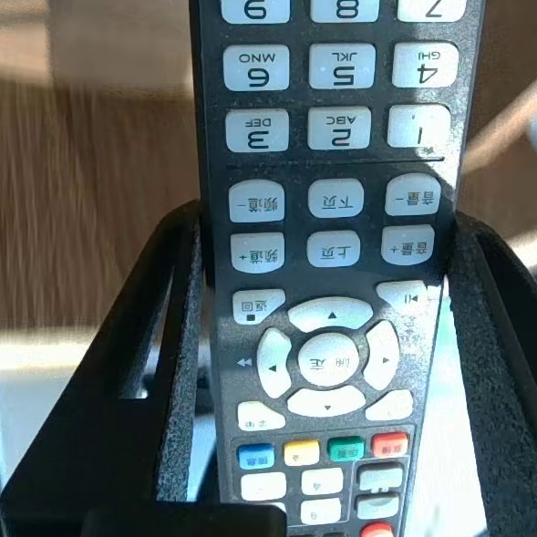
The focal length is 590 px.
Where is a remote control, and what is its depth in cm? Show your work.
Location: (334, 145)
Edges: (204, 234), (450, 234)
Apparent size = 450 - 204 = 246 px
True size ~ 5.2 cm
Depth = focal length * true size / apparent size = 590 * 5.2 / 246 = 12.5 cm
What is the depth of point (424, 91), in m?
0.114
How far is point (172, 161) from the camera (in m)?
0.219
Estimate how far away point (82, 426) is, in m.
0.080
